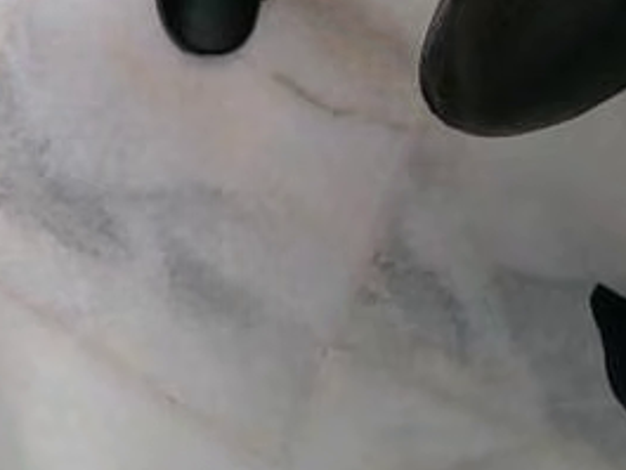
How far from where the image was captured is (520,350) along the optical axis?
63.8 cm

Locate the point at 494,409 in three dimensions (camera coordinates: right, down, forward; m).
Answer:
(0.112, 0.110, 0.638)

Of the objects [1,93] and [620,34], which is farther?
[1,93]

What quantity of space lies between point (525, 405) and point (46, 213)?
32.7 centimetres

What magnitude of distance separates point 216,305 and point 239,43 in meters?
0.165

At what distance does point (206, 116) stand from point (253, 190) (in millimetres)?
55

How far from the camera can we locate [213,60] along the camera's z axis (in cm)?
58.8

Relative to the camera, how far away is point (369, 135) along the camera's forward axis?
0.609 meters

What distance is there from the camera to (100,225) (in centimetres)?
58.3

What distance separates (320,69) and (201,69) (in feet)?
0.244

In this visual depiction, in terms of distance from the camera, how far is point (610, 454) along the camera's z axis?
2.148 feet

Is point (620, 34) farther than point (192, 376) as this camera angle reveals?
No

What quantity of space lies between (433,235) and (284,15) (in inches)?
6.59

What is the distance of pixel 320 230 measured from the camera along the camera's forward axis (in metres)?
0.608

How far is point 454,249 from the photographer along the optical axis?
62.5 cm

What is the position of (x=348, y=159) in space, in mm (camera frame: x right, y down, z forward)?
(21, -48, 608)

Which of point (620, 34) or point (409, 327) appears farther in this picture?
point (409, 327)

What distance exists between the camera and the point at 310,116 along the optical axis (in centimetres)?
60.1

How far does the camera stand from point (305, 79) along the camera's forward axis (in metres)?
0.598

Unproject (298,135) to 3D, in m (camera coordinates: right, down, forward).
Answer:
(-0.010, -0.063, 0.601)

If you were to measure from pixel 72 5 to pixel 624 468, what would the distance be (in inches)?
18.03
